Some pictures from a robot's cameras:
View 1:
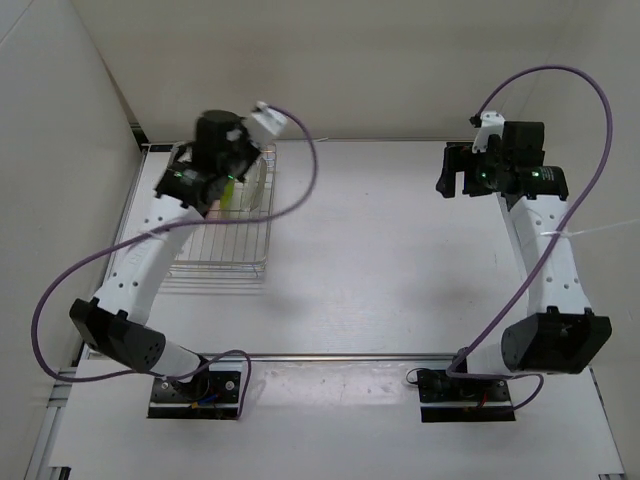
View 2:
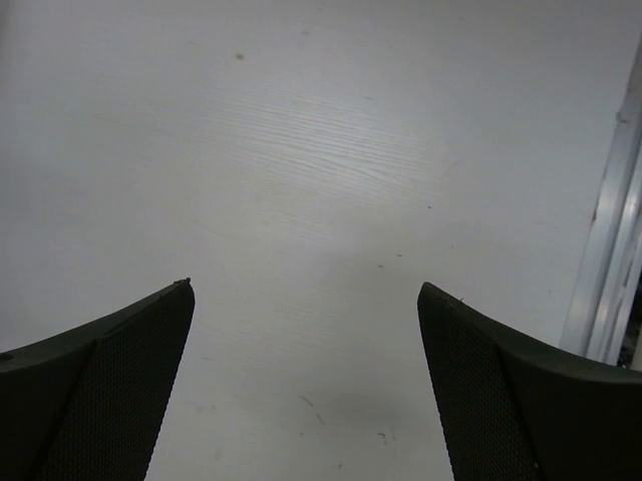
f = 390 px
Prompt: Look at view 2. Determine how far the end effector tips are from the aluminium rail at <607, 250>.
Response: Something like 38.5 cm.

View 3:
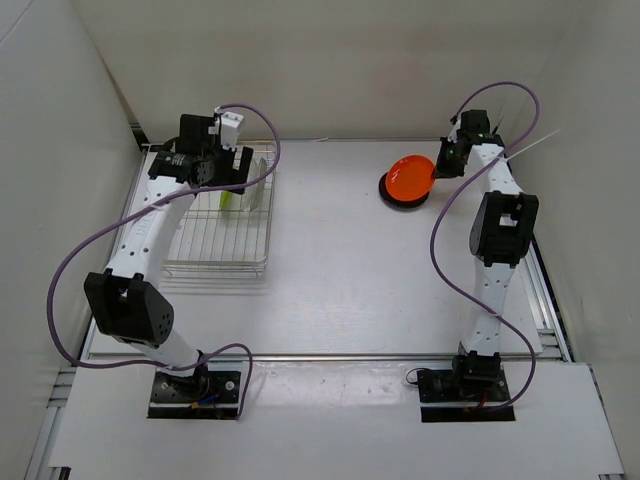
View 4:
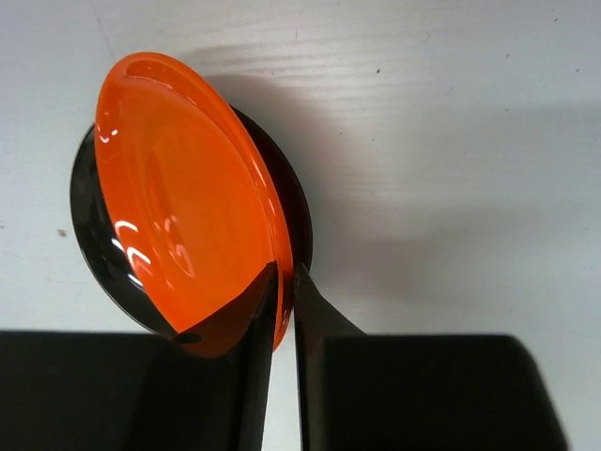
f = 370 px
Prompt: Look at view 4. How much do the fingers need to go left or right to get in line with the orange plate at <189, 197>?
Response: Probably 5.3 cm left.

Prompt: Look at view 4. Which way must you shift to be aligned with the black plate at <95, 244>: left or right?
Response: Going by the photo, left.

